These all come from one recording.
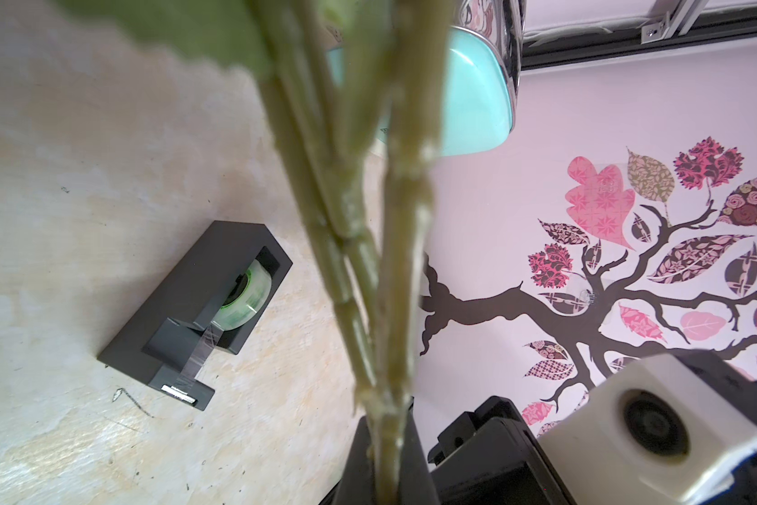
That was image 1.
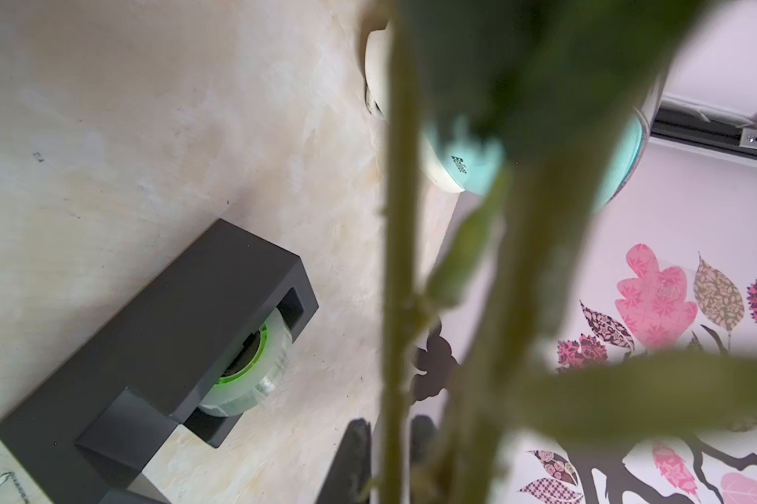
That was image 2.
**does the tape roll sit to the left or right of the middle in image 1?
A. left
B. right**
A.

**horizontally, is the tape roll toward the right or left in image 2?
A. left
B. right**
A.

